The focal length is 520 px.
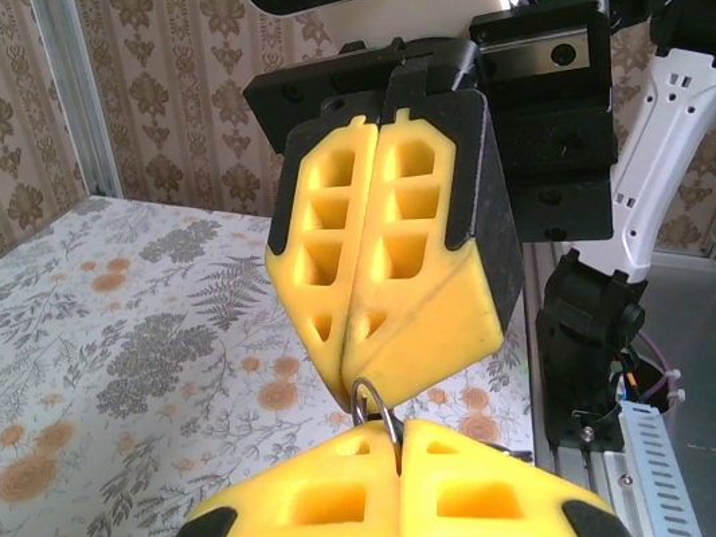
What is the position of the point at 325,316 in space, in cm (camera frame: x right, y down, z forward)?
(-0.7, 1.0, 11.2)

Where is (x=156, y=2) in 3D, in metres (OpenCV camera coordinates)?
(-0.290, -0.385, 0.757)

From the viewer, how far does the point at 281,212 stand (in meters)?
0.127

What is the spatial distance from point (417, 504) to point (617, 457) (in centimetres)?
49.8

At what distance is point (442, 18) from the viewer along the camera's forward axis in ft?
0.455

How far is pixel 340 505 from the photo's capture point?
7.4 cm

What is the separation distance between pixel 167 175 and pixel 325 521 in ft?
3.056

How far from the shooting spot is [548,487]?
0.066 m

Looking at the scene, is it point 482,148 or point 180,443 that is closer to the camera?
point 482,148

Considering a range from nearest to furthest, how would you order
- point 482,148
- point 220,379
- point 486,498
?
point 486,498 → point 482,148 → point 220,379

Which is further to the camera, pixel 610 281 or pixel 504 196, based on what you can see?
pixel 610 281

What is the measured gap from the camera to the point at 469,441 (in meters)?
0.081

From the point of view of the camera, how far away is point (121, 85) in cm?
84.4

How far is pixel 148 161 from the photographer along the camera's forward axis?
0.917m

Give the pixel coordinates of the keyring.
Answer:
(374,404)

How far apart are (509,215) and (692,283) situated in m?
0.728

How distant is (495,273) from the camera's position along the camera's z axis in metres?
0.113
